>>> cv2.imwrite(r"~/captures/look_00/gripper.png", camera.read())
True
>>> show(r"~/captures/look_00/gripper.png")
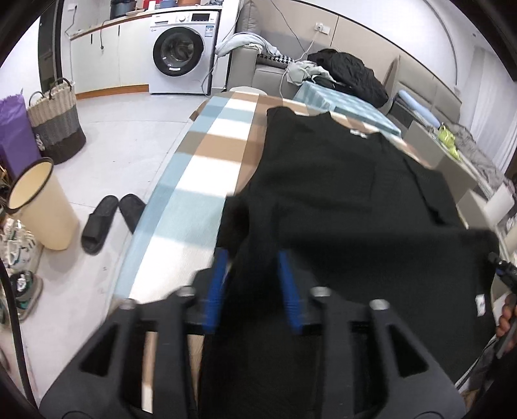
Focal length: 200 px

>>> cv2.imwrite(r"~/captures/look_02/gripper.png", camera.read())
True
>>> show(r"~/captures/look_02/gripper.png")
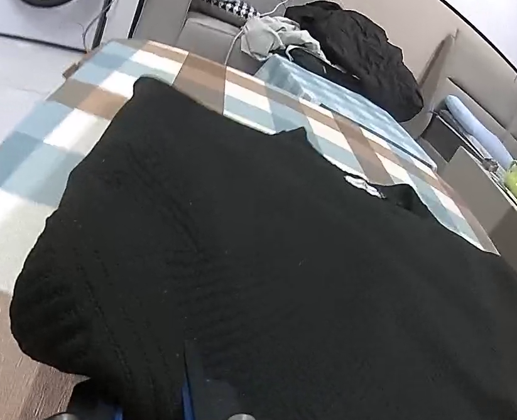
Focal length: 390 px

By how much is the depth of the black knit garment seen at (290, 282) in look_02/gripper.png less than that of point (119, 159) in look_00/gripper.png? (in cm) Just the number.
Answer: 79.4
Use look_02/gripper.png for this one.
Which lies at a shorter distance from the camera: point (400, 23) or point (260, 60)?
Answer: point (260, 60)
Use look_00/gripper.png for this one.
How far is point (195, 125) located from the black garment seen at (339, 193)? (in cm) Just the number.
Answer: 27.8
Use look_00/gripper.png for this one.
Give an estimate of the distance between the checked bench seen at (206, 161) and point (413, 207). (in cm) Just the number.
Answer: 38.1
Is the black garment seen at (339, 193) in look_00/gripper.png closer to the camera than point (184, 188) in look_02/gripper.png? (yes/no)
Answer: no
